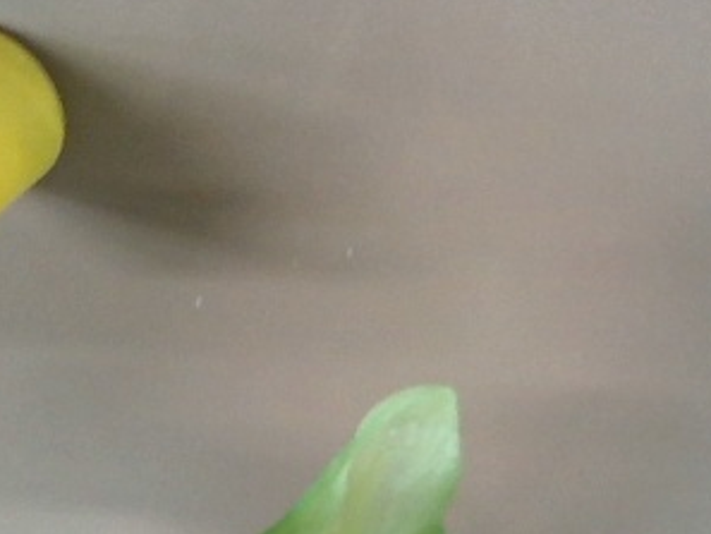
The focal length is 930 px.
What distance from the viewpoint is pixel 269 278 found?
0.922 feet

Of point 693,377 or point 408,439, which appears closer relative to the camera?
point 408,439

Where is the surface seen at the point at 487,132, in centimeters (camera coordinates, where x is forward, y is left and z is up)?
(24.3, -3.5, 3.5)

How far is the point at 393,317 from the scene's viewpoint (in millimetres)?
279

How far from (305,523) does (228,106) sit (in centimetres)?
13.8

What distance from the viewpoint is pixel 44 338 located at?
0.313 meters

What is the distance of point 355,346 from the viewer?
11.31 inches

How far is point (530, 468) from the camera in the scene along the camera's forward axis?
0.980 feet

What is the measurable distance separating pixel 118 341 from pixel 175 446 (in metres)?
0.046

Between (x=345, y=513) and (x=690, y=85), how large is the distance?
0.434ft

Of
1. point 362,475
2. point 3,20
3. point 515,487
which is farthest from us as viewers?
point 515,487

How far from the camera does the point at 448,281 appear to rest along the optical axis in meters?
0.268

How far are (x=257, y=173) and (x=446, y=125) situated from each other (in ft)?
0.183

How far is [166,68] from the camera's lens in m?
0.253

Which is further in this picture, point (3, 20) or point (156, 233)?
point (156, 233)

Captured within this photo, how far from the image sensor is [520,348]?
0.902 feet

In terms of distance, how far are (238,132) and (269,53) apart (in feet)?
0.082

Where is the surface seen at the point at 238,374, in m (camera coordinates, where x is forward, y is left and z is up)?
(0.304, 0.038, -0.036)

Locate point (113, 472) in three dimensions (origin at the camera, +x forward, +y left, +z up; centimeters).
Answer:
(34.1, 8.9, -7.6)

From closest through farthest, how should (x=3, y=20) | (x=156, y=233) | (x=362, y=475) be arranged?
(x=362, y=475)
(x=3, y=20)
(x=156, y=233)

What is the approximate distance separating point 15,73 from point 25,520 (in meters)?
0.196

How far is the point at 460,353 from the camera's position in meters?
0.280

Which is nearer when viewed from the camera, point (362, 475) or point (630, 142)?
point (362, 475)
